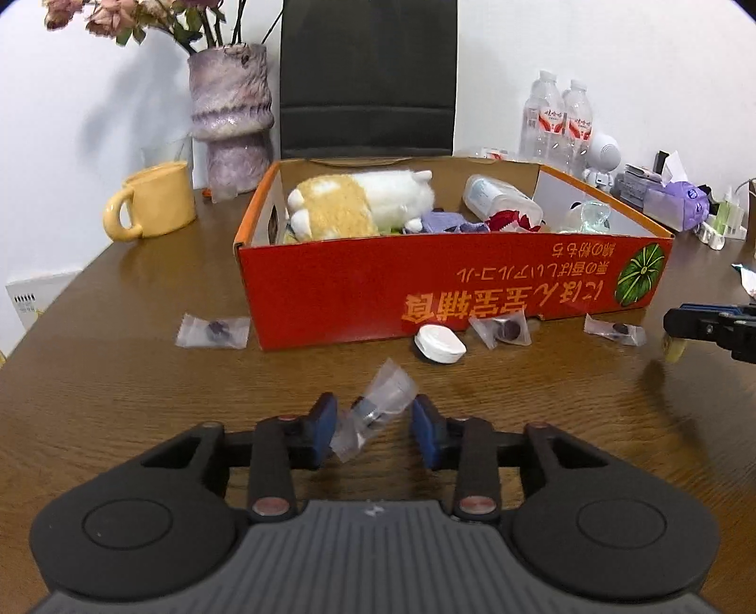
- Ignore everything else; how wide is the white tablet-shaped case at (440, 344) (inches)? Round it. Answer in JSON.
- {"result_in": 1}
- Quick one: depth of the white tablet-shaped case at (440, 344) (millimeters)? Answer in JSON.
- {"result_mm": 196}
